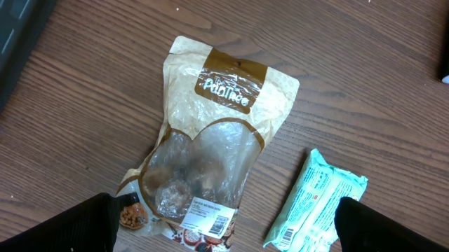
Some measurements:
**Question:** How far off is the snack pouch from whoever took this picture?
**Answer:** 24.6 centimetres

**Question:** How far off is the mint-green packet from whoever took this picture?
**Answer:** 25.7 centimetres

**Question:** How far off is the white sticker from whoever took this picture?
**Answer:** 23.7 centimetres

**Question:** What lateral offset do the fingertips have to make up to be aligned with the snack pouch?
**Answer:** Left 1.6 centimetres

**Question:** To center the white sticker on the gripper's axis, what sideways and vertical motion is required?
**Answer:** Left 1.5 centimetres, down 12.1 centimetres

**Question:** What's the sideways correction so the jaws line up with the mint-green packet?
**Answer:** Right 10.4 centimetres

